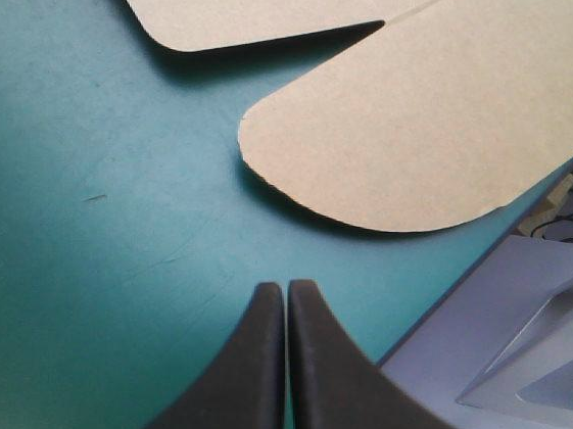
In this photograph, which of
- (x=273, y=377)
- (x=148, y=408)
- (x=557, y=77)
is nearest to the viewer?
(x=273, y=377)

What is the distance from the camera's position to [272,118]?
22.3 centimetres

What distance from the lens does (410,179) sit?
0.226 metres

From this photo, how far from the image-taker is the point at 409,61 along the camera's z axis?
23.9 centimetres

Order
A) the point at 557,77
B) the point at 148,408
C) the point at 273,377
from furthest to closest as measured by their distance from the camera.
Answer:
the point at 557,77 → the point at 148,408 → the point at 273,377

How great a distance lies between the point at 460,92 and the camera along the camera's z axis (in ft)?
0.783

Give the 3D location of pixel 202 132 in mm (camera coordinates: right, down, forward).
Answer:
(-37, -37, 223)

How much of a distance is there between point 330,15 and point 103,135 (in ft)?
0.398

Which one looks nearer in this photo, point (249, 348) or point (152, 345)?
point (249, 348)

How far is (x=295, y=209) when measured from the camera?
221 millimetres

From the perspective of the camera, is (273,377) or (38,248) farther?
(38,248)

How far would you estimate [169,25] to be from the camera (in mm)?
231

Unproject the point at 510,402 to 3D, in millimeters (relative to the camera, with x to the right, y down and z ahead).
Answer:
(166, 140, 390)

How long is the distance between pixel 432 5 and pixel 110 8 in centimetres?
15.6

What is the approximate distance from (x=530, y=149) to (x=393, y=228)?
0.258 feet

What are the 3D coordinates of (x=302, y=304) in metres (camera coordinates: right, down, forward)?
(0.003, 0.018, 0.103)

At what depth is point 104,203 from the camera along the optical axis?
210 millimetres

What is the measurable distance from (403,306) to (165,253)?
102 mm

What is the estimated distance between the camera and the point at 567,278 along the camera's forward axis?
0.414 metres

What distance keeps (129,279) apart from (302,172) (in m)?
0.084

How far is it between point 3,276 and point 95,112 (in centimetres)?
7.6

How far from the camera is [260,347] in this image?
0.088 m

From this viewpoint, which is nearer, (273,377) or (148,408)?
(273,377)
